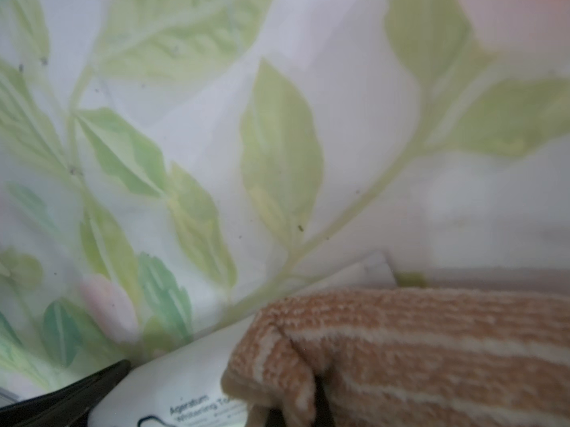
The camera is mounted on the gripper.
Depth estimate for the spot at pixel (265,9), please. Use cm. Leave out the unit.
6.9

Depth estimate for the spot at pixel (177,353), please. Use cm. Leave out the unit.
11.8

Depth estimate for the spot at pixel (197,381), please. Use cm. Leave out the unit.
10.5

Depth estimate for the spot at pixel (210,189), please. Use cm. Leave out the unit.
9.3

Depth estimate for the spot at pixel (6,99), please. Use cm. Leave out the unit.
10.6

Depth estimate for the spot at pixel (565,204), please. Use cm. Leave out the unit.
6.4

